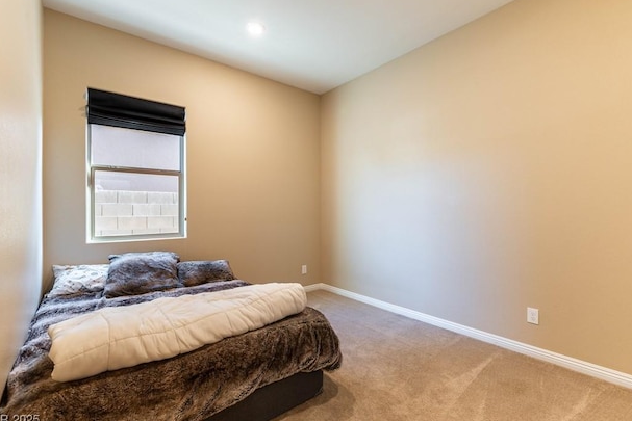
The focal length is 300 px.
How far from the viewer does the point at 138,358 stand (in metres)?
1.28

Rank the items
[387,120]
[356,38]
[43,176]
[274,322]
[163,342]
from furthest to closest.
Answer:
[387,120] > [356,38] > [43,176] > [274,322] > [163,342]

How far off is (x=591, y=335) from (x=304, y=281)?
305cm

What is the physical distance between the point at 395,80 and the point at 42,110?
11.2 ft

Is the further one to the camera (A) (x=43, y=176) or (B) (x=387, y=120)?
(B) (x=387, y=120)

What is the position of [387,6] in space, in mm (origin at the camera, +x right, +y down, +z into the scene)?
(611, -1737, 2519)

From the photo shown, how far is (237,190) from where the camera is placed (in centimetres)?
365

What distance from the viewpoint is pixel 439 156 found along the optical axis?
301cm

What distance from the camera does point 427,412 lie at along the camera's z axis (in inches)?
69.1

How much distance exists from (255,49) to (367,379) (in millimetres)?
3279

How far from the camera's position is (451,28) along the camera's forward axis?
285cm

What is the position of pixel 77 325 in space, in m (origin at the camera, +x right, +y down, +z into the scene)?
(-1.06, 0.51, 1.30)

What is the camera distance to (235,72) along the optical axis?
363 centimetres

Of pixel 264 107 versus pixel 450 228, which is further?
pixel 264 107

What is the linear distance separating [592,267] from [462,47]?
2.16 metres

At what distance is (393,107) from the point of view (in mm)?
3456

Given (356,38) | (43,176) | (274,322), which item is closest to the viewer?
(274,322)

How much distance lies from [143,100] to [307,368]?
294 cm

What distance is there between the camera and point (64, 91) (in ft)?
8.58

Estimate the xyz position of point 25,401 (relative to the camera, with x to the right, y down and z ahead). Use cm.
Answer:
(-107, 70, 108)

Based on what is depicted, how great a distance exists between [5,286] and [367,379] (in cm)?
205

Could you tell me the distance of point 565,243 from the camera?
7.33ft

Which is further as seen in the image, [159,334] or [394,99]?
[394,99]
